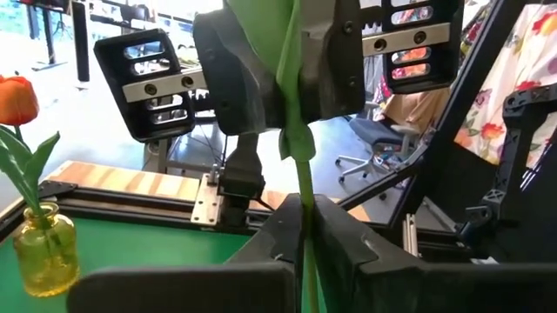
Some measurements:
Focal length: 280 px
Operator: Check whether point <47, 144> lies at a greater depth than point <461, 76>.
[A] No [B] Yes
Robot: [A] No
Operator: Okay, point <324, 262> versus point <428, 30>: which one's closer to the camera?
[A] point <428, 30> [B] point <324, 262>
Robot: [B] point <324, 262>
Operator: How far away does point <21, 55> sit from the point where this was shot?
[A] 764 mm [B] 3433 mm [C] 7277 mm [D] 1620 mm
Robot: [B] 3433 mm
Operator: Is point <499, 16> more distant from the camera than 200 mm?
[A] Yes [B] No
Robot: [A] Yes
